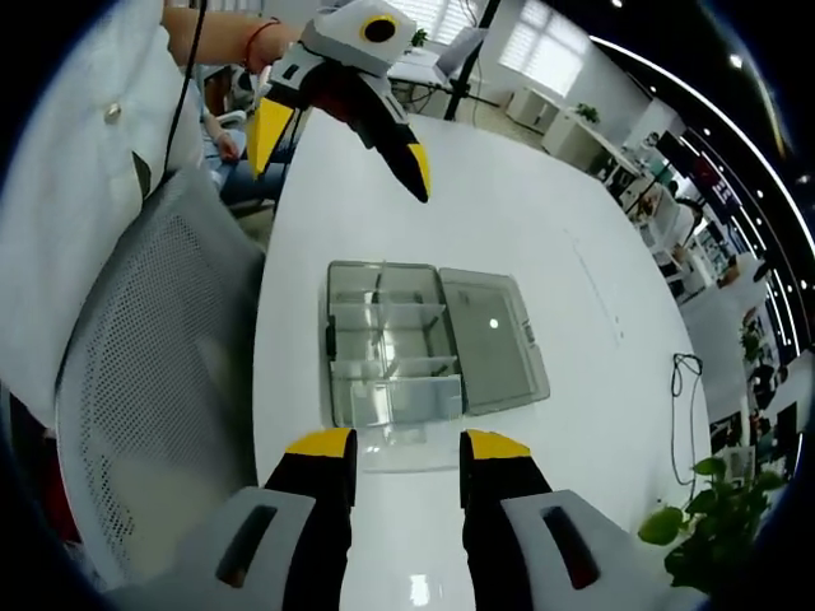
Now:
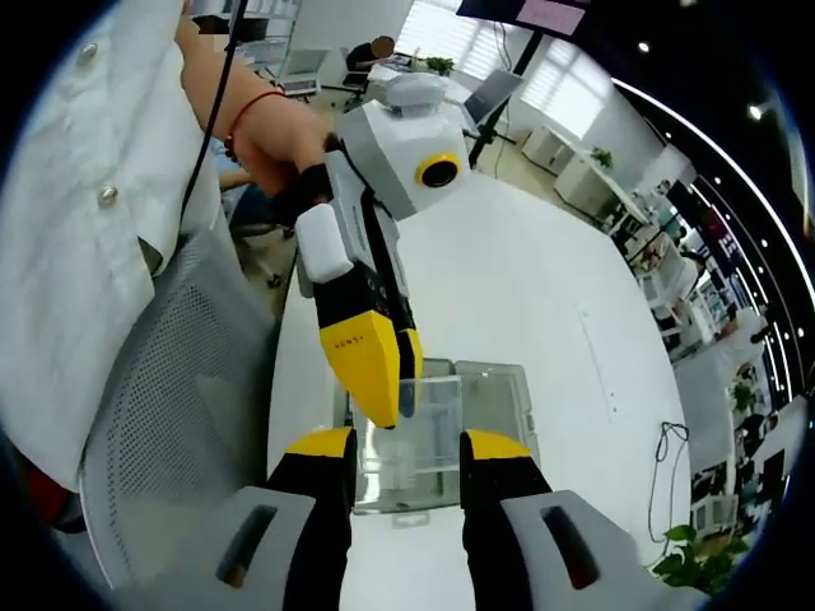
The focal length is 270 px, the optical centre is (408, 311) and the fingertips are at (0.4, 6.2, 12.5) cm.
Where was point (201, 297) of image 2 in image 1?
[186, 226]
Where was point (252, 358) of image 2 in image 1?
[237, 290]
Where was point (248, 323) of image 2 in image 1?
[234, 256]
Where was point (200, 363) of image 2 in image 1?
[185, 289]
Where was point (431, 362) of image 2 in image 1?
[412, 268]
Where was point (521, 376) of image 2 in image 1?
[513, 287]
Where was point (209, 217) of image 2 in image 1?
[194, 157]
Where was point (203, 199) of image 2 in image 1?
[188, 138]
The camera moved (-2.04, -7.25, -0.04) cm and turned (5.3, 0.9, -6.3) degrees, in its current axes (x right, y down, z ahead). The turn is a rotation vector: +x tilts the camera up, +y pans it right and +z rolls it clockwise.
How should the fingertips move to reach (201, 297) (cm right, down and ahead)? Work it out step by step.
Match in image 1: (186, 226)
Lens distortion: too large to triangulate
Estimated depth ≈ 18.3 cm
Right of the camera ≈ -17.8 cm
Down from the camera ≈ -1.3 cm
Offset = (right, down, depth) - fingertips = (-17.8, -1.3, 18.3) - (0.4, 6.2, 12.5) = (-18.2, -7.5, 5.8) cm
Between the fingers? no
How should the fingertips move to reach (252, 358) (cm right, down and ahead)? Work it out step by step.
Match in image 1: (237, 290)
Lens distortion: too large to triangulate
Estimated depth ≈ 25.9 cm
Right of the camera ≈ -17.1 cm
Down from the camera ≈ 5.1 cm
Offset = (right, down, depth) - fingertips = (-17.1, 5.1, 25.9) - (0.4, 6.2, 12.5) = (-17.5, -1.1, 13.4) cm
Between the fingers? no
